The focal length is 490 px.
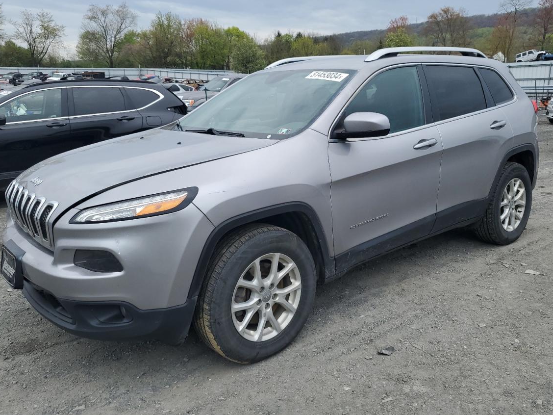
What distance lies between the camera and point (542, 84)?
2597 cm

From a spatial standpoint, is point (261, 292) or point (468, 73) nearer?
point (261, 292)

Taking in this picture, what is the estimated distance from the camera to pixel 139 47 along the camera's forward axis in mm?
77499

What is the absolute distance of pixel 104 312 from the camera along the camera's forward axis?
258 cm

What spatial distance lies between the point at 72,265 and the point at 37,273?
0.86 feet

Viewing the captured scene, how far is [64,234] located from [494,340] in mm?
2663

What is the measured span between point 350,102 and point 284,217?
3.08 feet

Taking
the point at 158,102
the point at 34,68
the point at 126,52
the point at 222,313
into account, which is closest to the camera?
the point at 222,313

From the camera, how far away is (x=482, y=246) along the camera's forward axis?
4846mm

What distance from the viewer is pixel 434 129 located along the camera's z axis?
3.89 meters

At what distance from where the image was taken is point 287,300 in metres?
3.06

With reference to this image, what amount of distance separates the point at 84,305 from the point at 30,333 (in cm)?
122

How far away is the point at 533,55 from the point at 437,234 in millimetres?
51789

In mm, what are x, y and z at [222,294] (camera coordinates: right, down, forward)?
(-293, 468, 2690)

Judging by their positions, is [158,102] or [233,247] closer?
[233,247]

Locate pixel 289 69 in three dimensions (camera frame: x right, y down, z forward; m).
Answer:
(0.11, -1.12, 4.01)

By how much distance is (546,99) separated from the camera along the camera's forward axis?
2518cm

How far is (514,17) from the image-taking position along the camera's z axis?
241ft

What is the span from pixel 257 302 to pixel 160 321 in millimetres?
574

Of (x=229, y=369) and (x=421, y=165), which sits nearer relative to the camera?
(x=229, y=369)

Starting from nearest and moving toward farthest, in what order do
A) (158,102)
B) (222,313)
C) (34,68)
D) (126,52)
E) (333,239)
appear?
(222,313) < (333,239) < (158,102) < (34,68) < (126,52)

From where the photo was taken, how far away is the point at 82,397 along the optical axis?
9.04ft

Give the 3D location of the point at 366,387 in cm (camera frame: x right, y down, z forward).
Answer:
(50, 100, 274)
